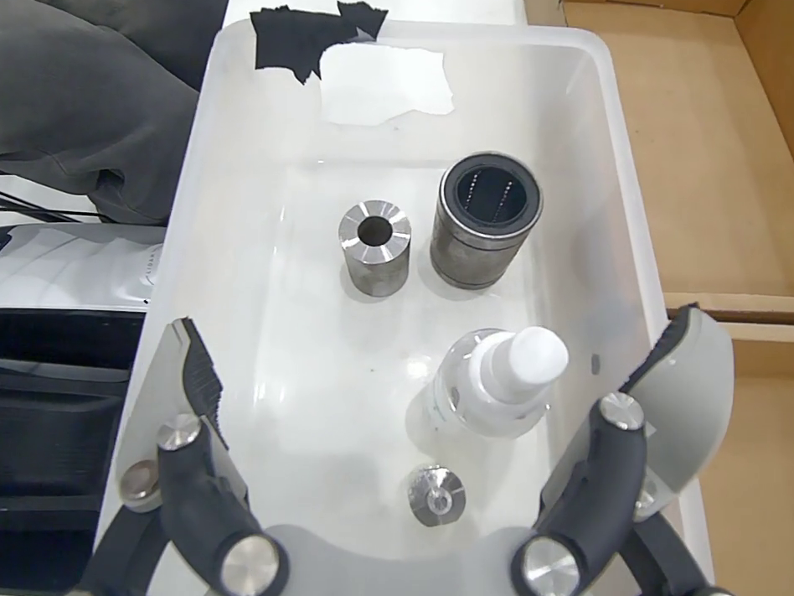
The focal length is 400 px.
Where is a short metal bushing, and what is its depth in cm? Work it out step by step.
Position in the image: (374, 230)
Opposite edges: (342, 248), (409, 248)
Apparent size = 409 - 342 = 67 px
Physical size ≈ 3.5 cm
Depth = focal length * physical size / apparent size = 400 * 3.5 / 67 = 20.9 cm
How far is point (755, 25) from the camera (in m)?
0.328
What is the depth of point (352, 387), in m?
0.234
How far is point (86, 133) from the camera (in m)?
0.393
